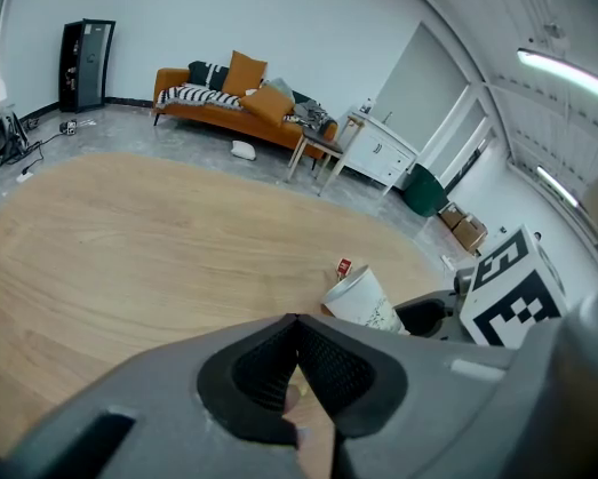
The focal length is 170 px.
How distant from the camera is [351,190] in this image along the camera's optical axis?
187.9 centimetres

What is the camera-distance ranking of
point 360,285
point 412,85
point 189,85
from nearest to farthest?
point 360,285 < point 189,85 < point 412,85

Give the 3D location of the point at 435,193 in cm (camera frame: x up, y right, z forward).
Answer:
(69.9, 216.8, 228.9)

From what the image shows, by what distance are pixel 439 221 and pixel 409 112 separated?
2.588 m

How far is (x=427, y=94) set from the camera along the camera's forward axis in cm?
173.2

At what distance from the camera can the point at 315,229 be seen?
31.3 cm

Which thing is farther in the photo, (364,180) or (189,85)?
(364,180)

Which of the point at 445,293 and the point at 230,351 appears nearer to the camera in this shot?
the point at 230,351

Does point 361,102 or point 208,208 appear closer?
point 208,208

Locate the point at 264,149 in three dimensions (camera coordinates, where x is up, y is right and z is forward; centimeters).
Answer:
(93.2, -35.4, 163.1)

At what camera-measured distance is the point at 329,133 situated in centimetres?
144.5

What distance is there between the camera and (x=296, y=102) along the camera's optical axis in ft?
5.286

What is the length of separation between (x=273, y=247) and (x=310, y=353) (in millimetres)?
167

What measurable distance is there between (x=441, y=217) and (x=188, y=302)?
507.8cm

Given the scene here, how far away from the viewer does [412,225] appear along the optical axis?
80.96 inches

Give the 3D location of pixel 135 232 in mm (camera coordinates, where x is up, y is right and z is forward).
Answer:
(5, -195, 160)

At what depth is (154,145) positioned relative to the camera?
949 mm

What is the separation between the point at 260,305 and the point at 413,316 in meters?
0.189

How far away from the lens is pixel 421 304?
18.2 cm

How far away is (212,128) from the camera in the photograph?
150.1 cm

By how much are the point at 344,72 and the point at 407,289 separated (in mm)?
2359

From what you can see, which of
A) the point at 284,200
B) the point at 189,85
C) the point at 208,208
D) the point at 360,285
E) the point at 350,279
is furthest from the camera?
the point at 189,85

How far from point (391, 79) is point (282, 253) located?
2.774 m
